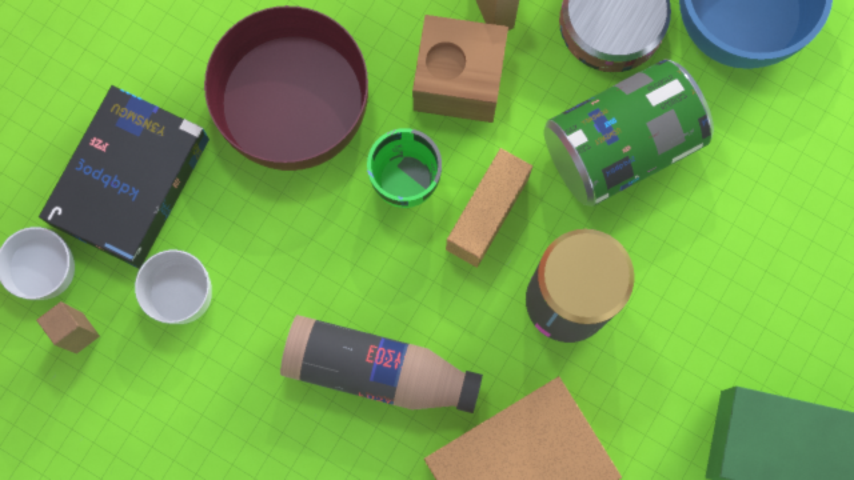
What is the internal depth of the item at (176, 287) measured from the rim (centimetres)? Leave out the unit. 3.6
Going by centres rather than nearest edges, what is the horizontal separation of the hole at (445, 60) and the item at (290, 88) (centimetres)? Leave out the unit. 12.2
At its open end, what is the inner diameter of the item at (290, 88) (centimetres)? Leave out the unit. 12.2
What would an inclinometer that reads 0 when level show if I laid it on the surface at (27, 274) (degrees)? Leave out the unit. 0
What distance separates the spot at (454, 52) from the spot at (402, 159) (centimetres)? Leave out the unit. 9.3
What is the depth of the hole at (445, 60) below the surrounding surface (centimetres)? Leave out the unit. 1.0
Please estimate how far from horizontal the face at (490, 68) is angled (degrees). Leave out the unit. 0
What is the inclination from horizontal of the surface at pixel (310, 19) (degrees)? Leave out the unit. 86
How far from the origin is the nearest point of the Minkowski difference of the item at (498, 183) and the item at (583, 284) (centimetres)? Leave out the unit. 4.0
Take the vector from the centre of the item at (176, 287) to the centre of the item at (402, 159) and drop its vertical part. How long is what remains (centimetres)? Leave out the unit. 19.5
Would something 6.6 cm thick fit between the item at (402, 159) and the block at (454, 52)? No
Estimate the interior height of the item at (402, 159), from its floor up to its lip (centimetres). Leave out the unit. 4.9
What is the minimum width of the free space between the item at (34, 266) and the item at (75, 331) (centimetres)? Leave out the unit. 2.0
